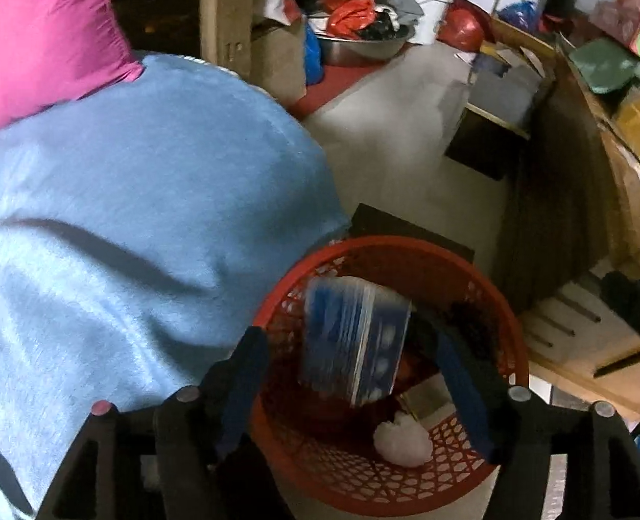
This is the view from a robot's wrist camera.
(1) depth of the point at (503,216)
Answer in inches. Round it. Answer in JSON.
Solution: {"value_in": 30}
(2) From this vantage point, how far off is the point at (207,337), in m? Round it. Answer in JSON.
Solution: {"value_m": 0.19}
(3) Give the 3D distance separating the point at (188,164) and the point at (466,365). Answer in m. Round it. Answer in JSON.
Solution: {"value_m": 0.24}
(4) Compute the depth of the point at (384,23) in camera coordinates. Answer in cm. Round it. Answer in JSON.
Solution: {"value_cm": 93}
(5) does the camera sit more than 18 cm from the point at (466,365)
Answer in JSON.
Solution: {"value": false}
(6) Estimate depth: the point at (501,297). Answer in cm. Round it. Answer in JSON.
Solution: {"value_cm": 26}
